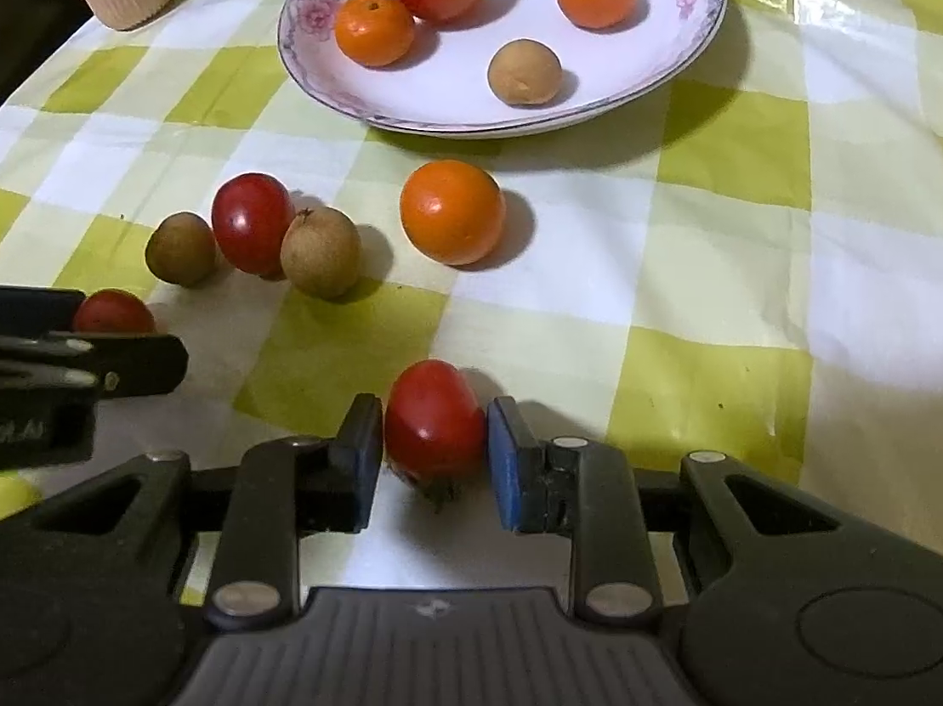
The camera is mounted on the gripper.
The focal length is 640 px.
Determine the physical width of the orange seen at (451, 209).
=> about 3.2 cm
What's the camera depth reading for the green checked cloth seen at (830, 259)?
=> about 17.4 cm
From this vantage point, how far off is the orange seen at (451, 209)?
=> about 18.6 cm
